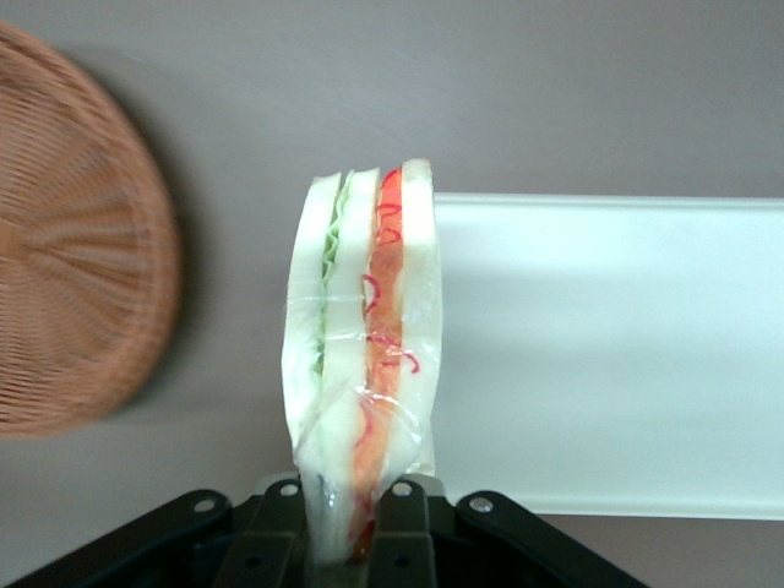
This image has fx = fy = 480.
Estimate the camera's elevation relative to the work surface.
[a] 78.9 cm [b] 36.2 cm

b

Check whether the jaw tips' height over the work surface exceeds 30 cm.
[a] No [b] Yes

a

